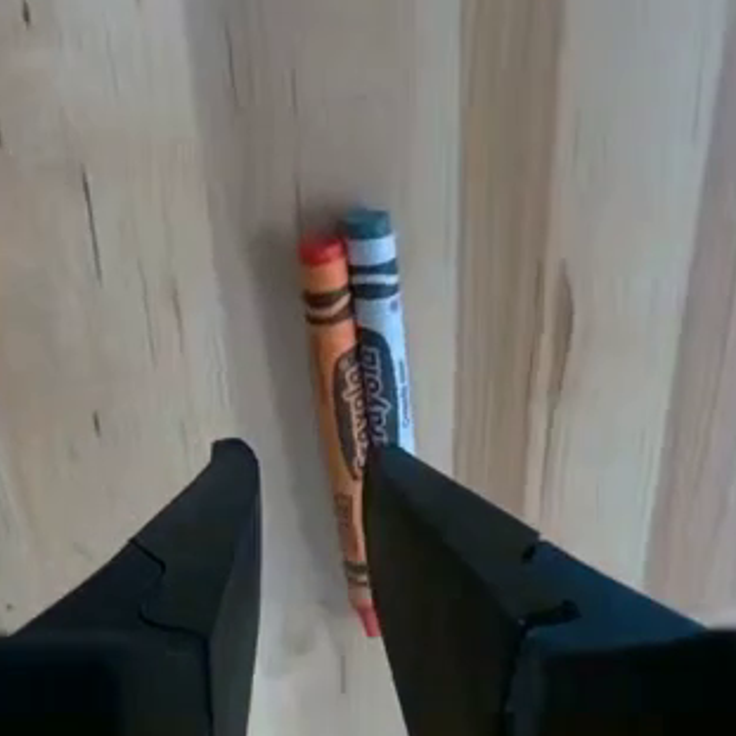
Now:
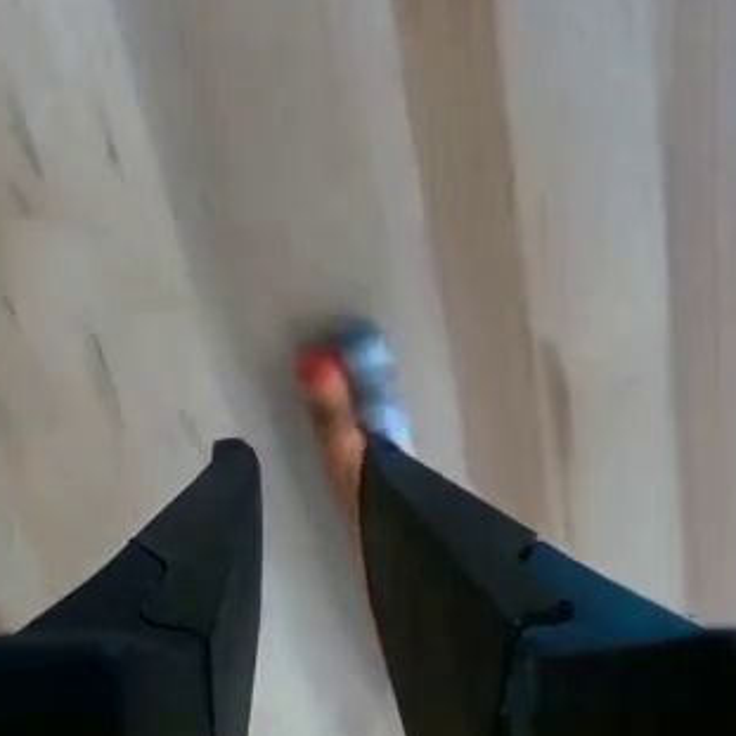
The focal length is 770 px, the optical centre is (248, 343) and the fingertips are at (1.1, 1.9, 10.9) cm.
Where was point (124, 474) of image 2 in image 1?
[98, 337]
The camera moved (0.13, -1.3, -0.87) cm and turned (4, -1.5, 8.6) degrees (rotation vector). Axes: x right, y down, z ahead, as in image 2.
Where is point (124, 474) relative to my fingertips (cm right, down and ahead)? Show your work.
In image 1: (98, 337)
Lens distortion: small
Without the rotation = (98, 337) rotated by (-4, 1.5, -8.6) degrees = (123, 411)
Parallax in y = 411 - 474 = -63 px
Pixels from centre = 411 - 343 = 68 px
Depth = (focal length * move down - pixels from centre * move ahead) / parallax = (770 * (-1.3) - 68 * (-0.87)) / (-63) = (-1001 - (-59.16)) / (-63) = -941.84 / (-63) = 14.9 cm
Right of the camera = (x - centre x) * depth / focal length = (124 - 248) * 14.9 / 770 = -2.4 cm
Down from the camera = (y - centre y) * depth / focal length = (474 - 343) * 14.9 / 770 = 2.5 cm
From the fingertips = (right, down, depth) - fingertips = (-2.4, 2.5, 14.9) - (1.1, 1.9, 10.9) = (-3.5, 0.6, 4.0) cm
Between the fingers? no
